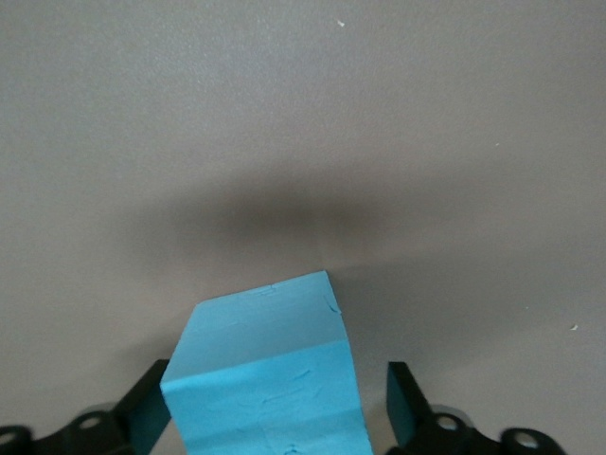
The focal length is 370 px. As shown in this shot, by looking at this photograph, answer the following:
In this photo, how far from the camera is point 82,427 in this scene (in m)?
0.10

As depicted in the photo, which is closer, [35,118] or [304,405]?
[304,405]

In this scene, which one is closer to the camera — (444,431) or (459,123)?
(444,431)

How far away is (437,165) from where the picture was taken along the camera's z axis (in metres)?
0.16

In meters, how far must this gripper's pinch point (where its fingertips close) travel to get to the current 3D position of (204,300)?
0.05

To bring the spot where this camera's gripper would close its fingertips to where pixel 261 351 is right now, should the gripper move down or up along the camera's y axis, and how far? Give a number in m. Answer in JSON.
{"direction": "up", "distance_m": 0.024}

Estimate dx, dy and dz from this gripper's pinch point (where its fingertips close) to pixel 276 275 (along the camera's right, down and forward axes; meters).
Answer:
(-0.003, -0.042, 0.004)

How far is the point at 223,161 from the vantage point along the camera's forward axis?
0.15 metres

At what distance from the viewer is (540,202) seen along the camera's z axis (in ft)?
0.55

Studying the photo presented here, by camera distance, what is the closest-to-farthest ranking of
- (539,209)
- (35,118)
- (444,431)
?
1. (444,431)
2. (35,118)
3. (539,209)

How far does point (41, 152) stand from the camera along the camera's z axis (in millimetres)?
147

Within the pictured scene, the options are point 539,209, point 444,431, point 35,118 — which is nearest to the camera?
point 444,431

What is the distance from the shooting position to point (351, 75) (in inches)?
5.85

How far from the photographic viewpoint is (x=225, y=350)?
0.12 m

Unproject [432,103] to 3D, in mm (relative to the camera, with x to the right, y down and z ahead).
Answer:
(53, -54, 154)

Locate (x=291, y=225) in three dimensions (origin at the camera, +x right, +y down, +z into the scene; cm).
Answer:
(-0.7, -0.3, 16.3)

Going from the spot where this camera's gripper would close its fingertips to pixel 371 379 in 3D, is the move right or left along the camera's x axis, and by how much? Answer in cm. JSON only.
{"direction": "right", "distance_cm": 4.4}

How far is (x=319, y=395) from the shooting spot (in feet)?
0.38

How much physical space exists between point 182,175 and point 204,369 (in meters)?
0.08

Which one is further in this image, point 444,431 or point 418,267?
point 418,267

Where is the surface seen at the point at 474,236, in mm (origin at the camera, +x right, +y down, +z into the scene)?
(79, 2, 171)

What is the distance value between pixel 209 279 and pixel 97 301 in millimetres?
52

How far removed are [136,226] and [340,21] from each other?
119 mm

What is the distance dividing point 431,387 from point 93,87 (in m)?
0.21

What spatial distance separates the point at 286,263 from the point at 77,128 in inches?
4.01

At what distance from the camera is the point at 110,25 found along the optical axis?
0.14 metres

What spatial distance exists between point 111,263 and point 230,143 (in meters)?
0.07
